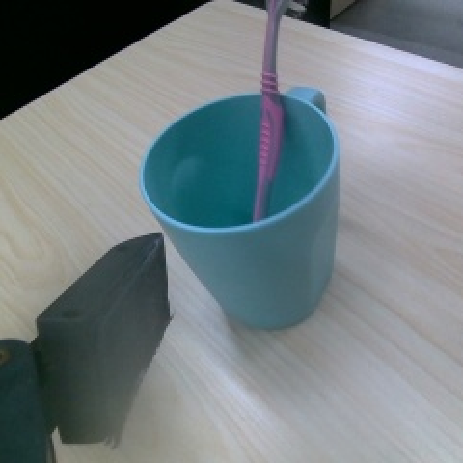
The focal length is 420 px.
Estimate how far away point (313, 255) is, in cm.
18.7
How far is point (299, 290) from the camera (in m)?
0.20
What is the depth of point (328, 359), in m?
0.22
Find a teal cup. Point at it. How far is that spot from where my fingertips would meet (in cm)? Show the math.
Where the fingertips would meet: at (316, 255), depth ≈ 11.2 cm
Teal cup: at (261, 263), depth ≈ 17.2 cm
Forward = object depth − fingertip depth = 17.2 − 11.2 = 6.0 cm
Right of the fingertips ≈ -1.8 cm
Down from the fingertips ≈ 0.7 cm
Total distance = √(forward² + right² + down²) = √(6.0² + (-1.8)² + 0.7²) = 6.3 cm
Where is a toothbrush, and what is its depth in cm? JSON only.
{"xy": [271, 137], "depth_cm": 19.7}
